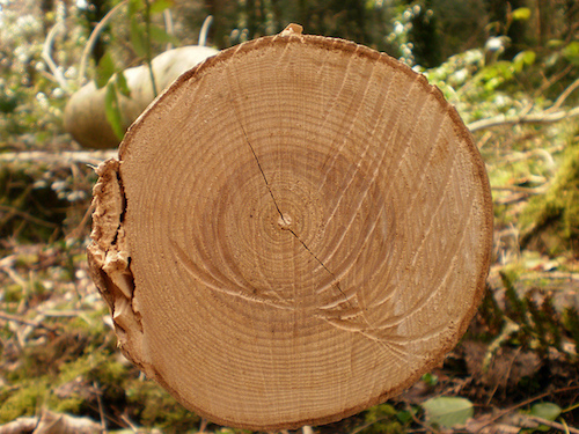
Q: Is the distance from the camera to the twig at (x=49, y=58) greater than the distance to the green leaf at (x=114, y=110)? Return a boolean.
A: True
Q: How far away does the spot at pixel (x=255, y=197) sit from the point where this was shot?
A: From the look of it, the spot at pixel (x=255, y=197) is 0.38 m from the camera.
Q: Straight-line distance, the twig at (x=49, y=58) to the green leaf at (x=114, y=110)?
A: The Euclidean distance from the twig at (x=49, y=58) to the green leaf at (x=114, y=110) measures 0.49 m.
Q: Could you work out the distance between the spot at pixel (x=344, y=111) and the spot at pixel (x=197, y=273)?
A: The straight-line distance between the spot at pixel (x=344, y=111) and the spot at pixel (x=197, y=273) is 0.14 m.
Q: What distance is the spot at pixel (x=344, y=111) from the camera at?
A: The distance between the lens and the spot at pixel (x=344, y=111) is 0.38 m.
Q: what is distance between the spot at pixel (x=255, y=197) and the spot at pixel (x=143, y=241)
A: The spot at pixel (x=255, y=197) and the spot at pixel (x=143, y=241) sit about 0.08 m from each other.
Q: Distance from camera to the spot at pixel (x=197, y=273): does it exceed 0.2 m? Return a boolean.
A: True
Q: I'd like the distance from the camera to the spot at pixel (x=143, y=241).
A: The distance between the lens and the spot at pixel (x=143, y=241) is 0.38 m.
